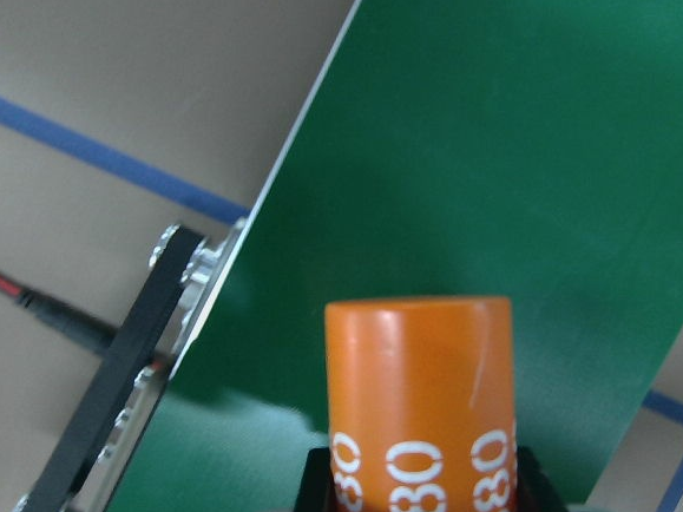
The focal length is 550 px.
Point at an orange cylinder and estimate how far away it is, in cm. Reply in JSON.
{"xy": [418, 398], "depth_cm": 11.7}
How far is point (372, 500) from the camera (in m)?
0.121
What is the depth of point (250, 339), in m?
0.176
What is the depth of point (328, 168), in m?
0.172
